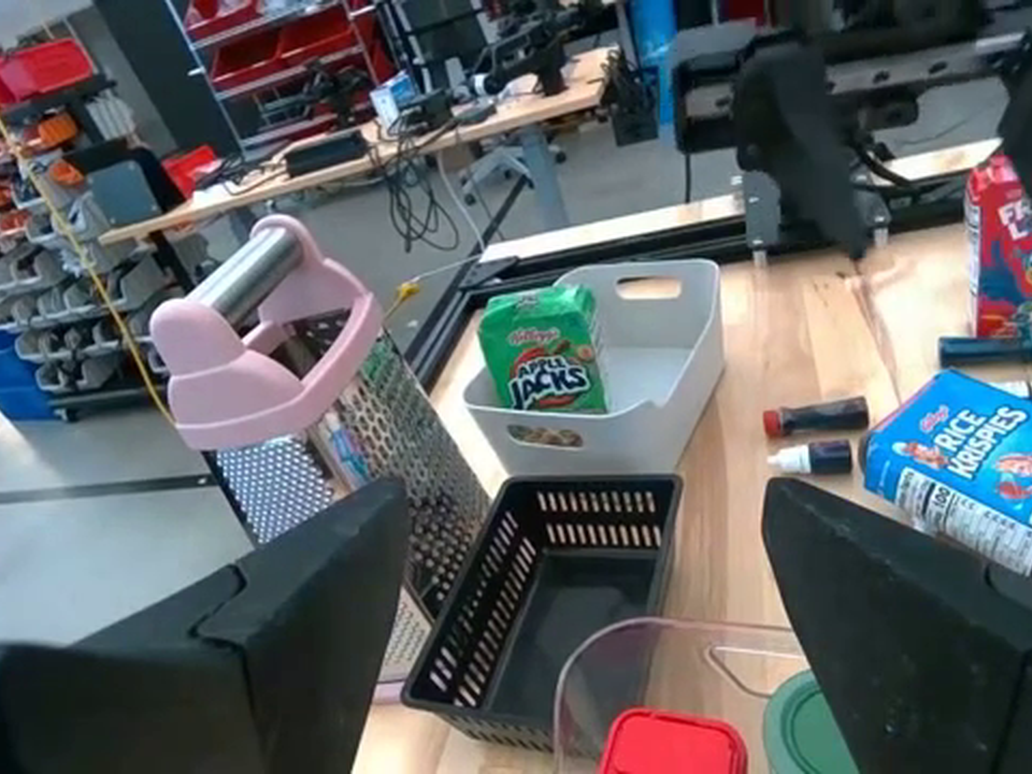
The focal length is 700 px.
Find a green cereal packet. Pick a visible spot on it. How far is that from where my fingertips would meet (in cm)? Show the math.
Where the fingertips would meet: at (592, 515), depth ~ 11.0 cm
Green cereal packet: at (540, 351), depth ~ 46.3 cm
Forward = object depth - fingertip depth = 46.3 - 11.0 = 35.3 cm
Right of the fingertips ~ -0.2 cm
Down from the fingertips ~ -4.7 cm
Total distance = sqrt(forward**2 + right**2 + down**2) = sqrt(35.3**2 + (-0.2)**2 + (-4.7)**2) = 35.6 cm
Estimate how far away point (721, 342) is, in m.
0.538
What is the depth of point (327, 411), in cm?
32.0
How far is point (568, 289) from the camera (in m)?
0.446
